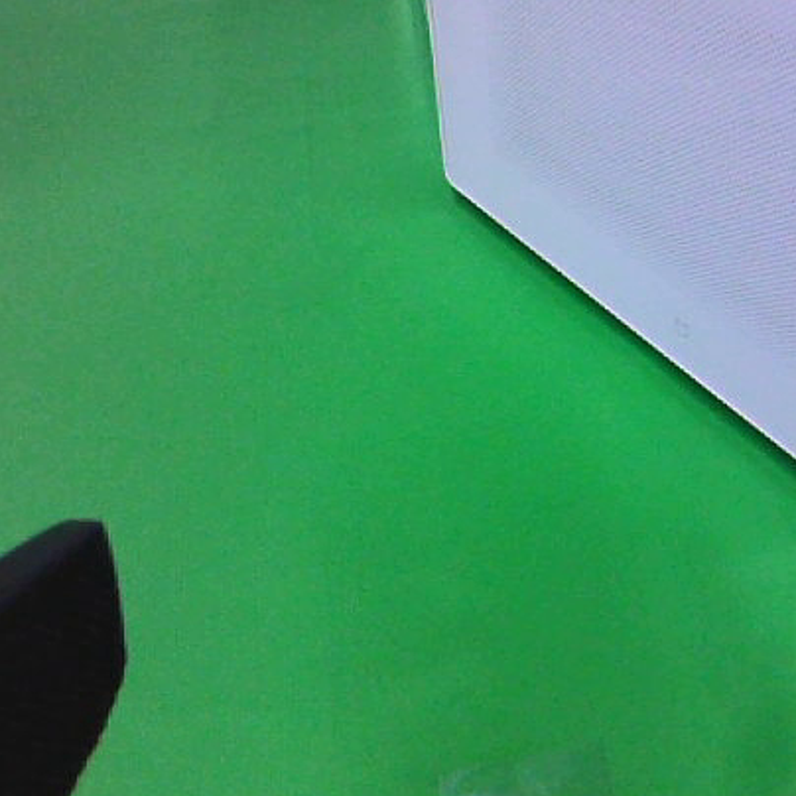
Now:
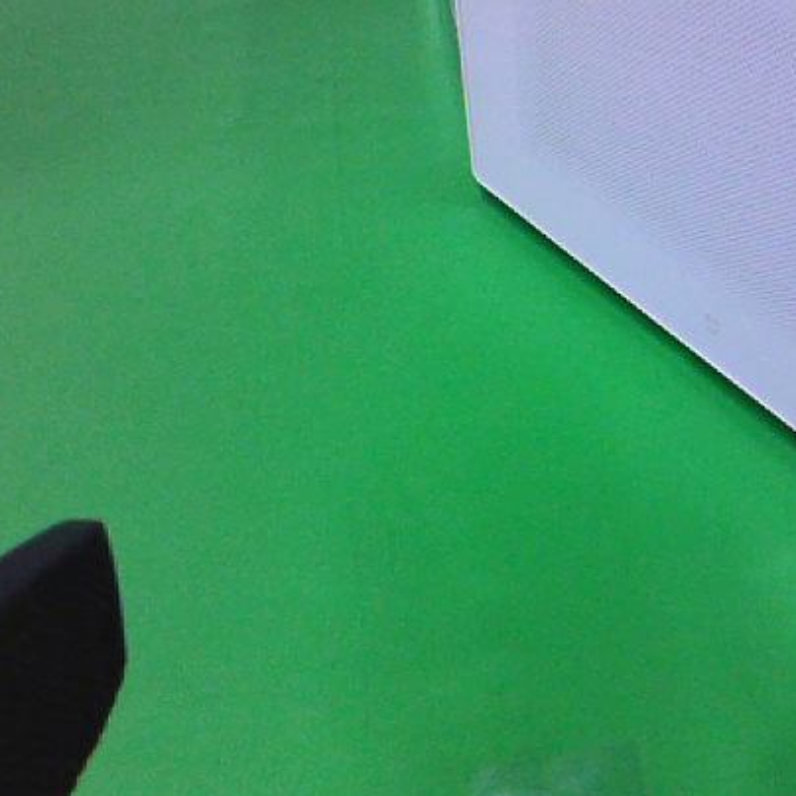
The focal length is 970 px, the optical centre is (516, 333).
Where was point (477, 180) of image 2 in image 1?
[450, 182]
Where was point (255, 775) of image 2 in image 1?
[222, 781]
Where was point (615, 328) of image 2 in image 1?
[588, 331]
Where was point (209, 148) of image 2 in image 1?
[180, 148]
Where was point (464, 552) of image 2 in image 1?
[435, 555]
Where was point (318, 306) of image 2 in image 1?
[289, 308]
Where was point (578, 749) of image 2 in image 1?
[548, 752]
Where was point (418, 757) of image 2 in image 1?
[388, 761]
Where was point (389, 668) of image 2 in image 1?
[358, 672]
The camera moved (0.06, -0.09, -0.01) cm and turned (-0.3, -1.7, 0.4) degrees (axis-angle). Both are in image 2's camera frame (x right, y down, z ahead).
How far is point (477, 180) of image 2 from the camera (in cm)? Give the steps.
Same point in image 1: (450, 182)
Lens distortion: small
With the camera's turn undone = (450, 182) rotated by (0.3, 1.7, -0.4) degrees = (478, 177)
Disparity in y = 177 - 180 = -3 px, too small to triangulate
Estimated depth ≈ 55.7 cm
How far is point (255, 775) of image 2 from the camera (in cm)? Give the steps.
Same point in image 1: (222, 781)
Lens distortion: small
With the camera's turn undone = (222, 781) rotated by (0.3, 1.7, -0.4) degrees = (257, 773)
Disparity in x = 257 - 255 = 2 px, too small to triangulate
Estimated depth ≈ 34.6 cm
